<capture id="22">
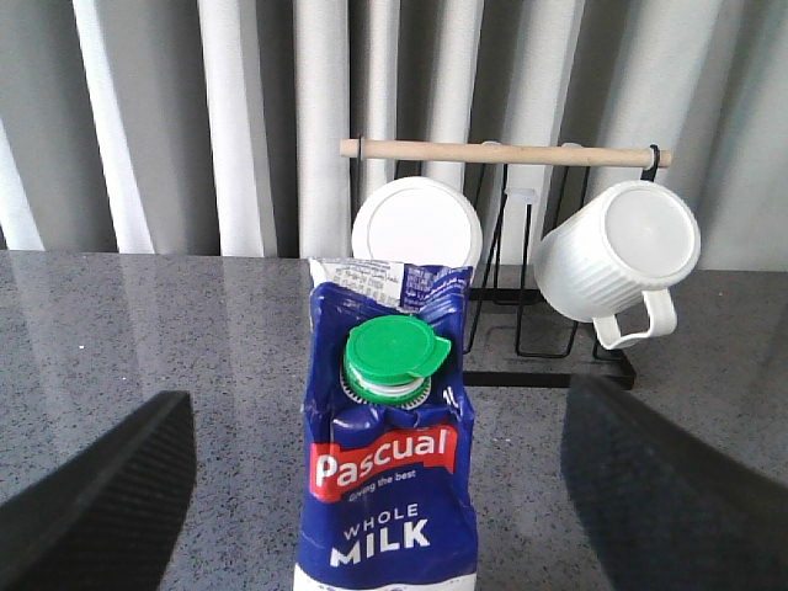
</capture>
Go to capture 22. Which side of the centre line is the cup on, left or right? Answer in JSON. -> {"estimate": "right"}
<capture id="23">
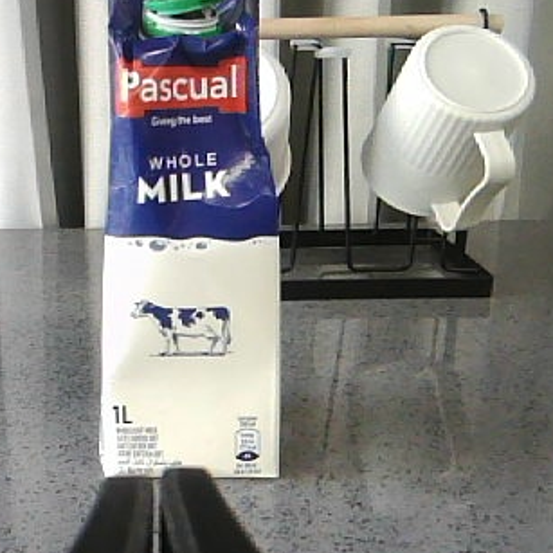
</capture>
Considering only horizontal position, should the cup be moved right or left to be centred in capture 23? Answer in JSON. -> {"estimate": "left"}
